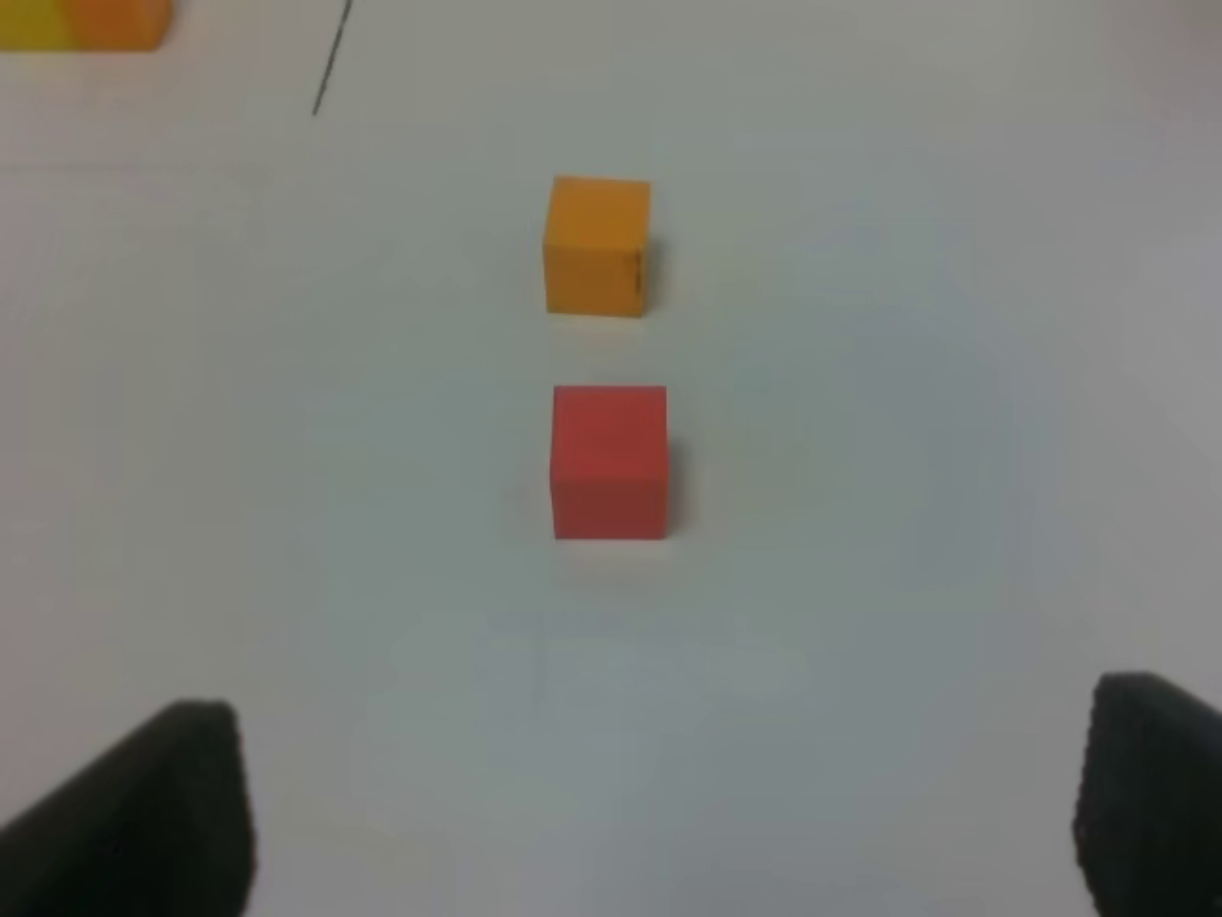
- What's the z-distance of the red cube located at (608, 430) from the camera, in centimetres?
= 39.9
- Can the hand, opened 2 cm, get around the orange cube located at (596, 239)?
= nope
- Could you tell me the width of the red cube located at (608, 430), in centimetres?
= 3.9
